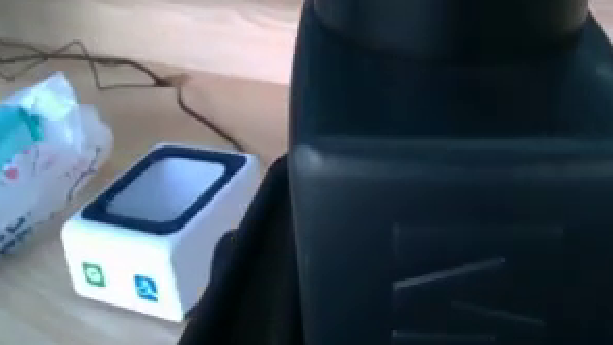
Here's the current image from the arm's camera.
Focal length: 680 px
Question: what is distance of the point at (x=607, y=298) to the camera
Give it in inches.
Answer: Approximately 2.6 inches.

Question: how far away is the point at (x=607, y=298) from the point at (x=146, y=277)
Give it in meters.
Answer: Approximately 0.352 meters.

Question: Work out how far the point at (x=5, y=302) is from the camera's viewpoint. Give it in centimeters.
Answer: 43.5 centimeters.

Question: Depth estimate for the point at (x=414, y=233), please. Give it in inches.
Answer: Looks like 2.5 inches.

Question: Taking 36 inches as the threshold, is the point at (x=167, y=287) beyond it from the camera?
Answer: no

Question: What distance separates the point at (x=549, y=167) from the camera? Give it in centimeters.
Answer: Estimated at 6.0 centimeters.

